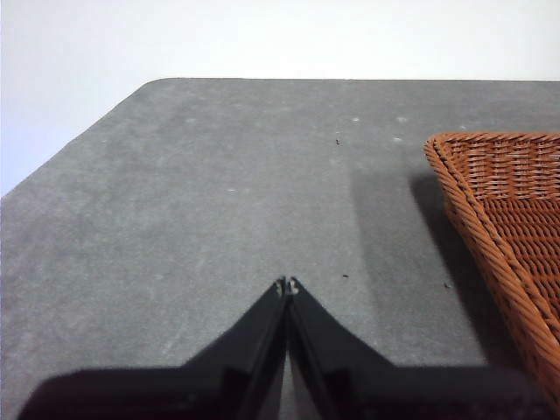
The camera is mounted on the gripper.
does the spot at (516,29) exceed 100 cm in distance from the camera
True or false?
False
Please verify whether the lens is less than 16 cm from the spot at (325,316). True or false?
True
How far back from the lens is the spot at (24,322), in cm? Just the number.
26.3
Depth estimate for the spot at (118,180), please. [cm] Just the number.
41.9
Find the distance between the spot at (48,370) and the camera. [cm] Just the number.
23.4
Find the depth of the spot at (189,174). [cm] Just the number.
42.9
